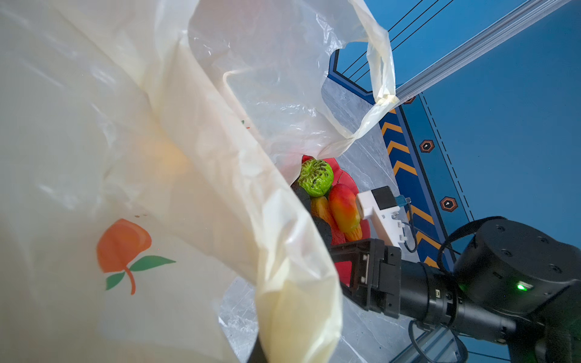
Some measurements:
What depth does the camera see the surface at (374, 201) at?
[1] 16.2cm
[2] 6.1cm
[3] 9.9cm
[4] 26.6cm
4
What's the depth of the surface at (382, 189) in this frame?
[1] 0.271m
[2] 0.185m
1
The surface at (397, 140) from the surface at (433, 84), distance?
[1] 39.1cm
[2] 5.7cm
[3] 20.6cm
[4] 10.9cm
3
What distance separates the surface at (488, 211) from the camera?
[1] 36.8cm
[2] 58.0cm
2
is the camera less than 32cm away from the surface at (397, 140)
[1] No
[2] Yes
1
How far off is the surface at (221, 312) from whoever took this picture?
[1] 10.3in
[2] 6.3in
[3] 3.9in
1
